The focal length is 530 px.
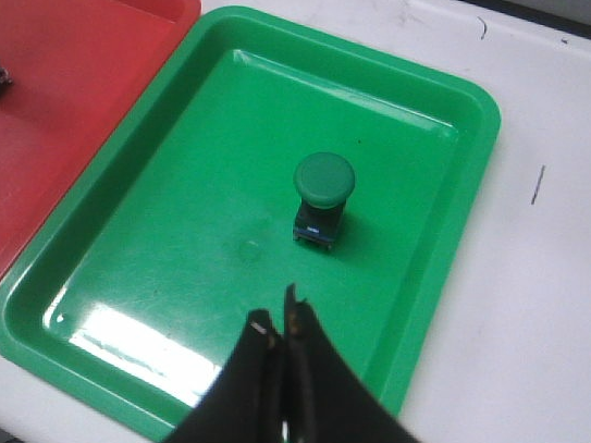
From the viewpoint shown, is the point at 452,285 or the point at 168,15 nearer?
the point at 452,285

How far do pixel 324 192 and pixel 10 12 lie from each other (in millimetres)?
368

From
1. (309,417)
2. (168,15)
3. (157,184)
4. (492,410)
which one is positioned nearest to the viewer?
(309,417)

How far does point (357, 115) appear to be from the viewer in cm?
44.7

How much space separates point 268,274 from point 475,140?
0.185 meters

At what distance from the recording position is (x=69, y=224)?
36.8 centimetres

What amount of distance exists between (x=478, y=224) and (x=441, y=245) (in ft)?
0.178

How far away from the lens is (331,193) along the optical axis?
1.072ft

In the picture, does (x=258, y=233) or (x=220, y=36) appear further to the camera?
(x=220, y=36)

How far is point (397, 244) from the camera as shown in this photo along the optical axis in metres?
0.397

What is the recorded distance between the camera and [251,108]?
0.447 metres

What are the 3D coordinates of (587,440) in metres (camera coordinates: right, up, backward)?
(0.179, -0.135, -0.346)

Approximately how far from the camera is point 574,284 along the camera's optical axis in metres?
0.390

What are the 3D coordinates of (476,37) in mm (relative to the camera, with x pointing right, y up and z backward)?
(163, 167, -491)

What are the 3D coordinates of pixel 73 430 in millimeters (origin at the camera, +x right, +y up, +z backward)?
(-138, -130, -335)

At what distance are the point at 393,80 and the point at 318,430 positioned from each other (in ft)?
1.319

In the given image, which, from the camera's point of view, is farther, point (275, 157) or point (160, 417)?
point (275, 157)

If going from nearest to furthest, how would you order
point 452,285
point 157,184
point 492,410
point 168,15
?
point 492,410
point 452,285
point 157,184
point 168,15

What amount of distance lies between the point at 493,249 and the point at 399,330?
106mm

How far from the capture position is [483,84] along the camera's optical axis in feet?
1.534

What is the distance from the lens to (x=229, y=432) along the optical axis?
0.070 m

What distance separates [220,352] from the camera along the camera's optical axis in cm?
36.0

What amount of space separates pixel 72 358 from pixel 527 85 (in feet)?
1.370
